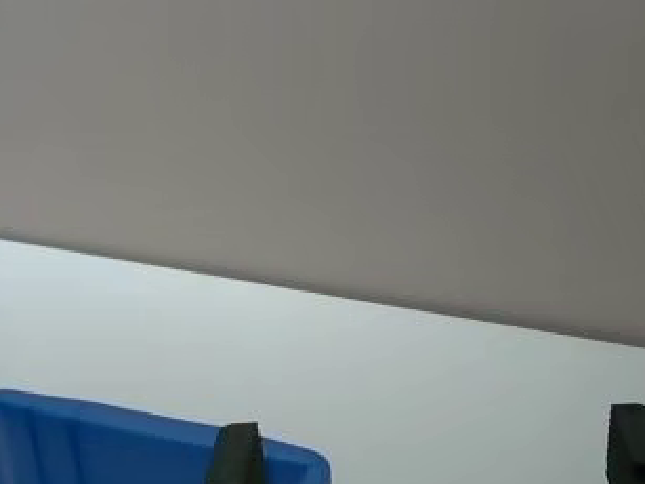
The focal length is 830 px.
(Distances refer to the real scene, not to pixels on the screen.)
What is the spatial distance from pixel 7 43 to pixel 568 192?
0.443 m

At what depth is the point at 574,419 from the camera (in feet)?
1.593

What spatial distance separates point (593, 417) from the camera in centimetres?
48.7

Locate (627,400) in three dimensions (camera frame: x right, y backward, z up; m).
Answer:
(0.190, -0.500, -0.099)

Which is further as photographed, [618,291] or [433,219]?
[433,219]

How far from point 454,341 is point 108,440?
0.263m

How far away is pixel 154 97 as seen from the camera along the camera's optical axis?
0.636 metres

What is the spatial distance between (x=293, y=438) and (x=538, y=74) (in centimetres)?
27.3

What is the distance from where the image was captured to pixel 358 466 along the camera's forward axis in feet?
1.506

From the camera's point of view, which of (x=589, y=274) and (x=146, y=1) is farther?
(x=146, y=1)

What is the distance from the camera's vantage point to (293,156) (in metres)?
0.614

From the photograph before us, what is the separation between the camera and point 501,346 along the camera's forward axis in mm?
563

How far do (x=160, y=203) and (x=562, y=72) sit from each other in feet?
1.084

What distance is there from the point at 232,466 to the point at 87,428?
0.841 ft

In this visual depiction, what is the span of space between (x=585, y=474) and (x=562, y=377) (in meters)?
0.092

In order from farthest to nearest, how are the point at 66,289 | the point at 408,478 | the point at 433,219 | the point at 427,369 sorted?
1. the point at 66,289
2. the point at 433,219
3. the point at 427,369
4. the point at 408,478

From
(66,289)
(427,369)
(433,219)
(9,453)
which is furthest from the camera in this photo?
(66,289)

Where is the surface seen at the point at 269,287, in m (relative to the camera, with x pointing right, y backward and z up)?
(-0.039, -0.655, -0.035)

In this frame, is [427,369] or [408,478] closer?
[408,478]

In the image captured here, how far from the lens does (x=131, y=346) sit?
57.9 centimetres

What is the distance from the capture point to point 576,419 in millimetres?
486

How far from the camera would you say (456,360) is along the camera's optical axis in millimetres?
549

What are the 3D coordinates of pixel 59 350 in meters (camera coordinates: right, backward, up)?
(-0.174, -0.576, -0.072)
